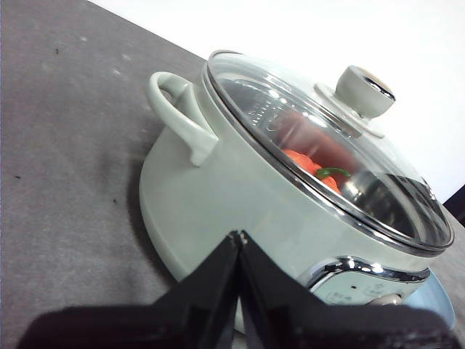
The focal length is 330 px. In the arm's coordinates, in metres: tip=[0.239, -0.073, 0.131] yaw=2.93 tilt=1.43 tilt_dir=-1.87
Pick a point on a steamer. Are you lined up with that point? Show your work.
Steamer: pixel (232, 197)
Where the gripper would land if lowered vertically: below the picture
Offset right in the picture ~ 0.008 m
Offset up in the picture ~ 0.064 m
Picture right, in the arm's axes = (cos(yaw), sin(yaw)) = (cos(2.93), sin(2.93)) = (-0.978, 0.210)
Picture up, in the arm's axes = (-sin(yaw), cos(yaw)) = (-0.210, -0.978)
Move = offset right * picture right + offset up * picture up = 0.008 * (-0.978, 0.210) + 0.064 * (-0.210, -0.978) = (-0.021, -0.061) m
Goal = tip + move = (0.239, -0.073) + (-0.021, -0.061) = (0.218, -0.134) m
Length of the move = sqrt((-0.021)**2 + (-0.061)**2) = 0.065 m
Lined up (within 0.02 m)? 0.065 >= 0.02, so no
